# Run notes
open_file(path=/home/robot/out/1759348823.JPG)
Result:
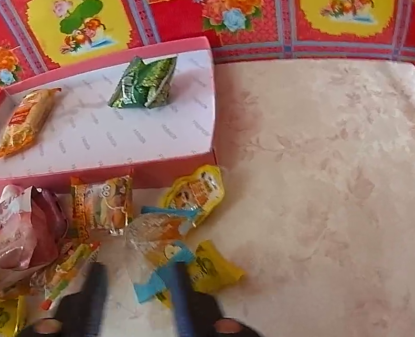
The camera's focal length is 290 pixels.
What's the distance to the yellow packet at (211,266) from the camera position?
About 153 mm

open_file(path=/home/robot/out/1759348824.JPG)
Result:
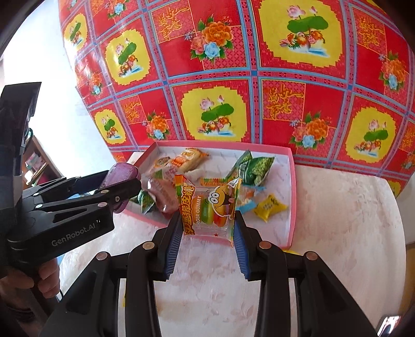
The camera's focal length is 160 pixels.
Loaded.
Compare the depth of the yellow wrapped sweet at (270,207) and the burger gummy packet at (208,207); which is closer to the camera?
The burger gummy packet

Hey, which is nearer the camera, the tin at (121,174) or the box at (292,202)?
The tin

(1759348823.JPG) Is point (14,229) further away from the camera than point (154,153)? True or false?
False

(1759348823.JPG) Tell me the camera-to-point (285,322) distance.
About 141 mm

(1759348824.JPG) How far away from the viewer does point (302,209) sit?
About 199 mm

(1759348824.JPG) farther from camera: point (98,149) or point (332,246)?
Point (98,149)

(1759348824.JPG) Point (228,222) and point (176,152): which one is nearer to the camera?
Point (228,222)

